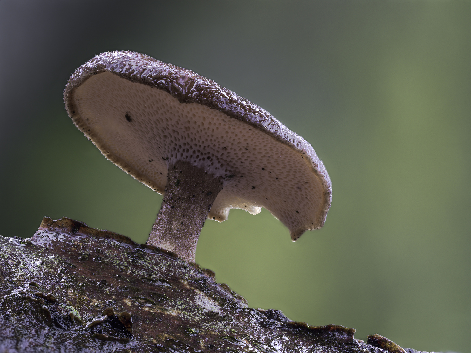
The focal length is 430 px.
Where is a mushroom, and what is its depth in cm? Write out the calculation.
Position in the image: (196, 147)
Edges: (69, 79), (324, 216)
Size in pixels = sqrt((324 - 69)^2 + (216 - 79)^2) = 289 px
True size: about 3.8 cm
Depth = focal length * true size / size in pixels = 430 * 3.8 / 289 = 5.7 cm
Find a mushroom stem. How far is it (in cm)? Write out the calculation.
Position in the image: (184, 209)
Edges: (171, 250), (197, 167)
Size in pixels = sqrt((197 - 171)^2 + (250 - 167)^2) = 87 px
True size: about 1.2 cm
Depth = focal length * true size / size in pixels = 430 * 1.2 / 87 = 5.9 cm
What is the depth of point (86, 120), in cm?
6.3
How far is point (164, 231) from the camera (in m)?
0.056
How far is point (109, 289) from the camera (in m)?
0.040
